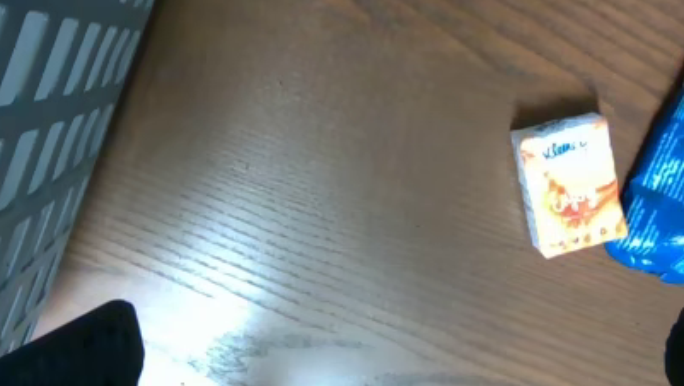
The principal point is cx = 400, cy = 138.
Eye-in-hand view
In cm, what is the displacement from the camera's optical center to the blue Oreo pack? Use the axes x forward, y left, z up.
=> [33.0, -16.5, -3.4]
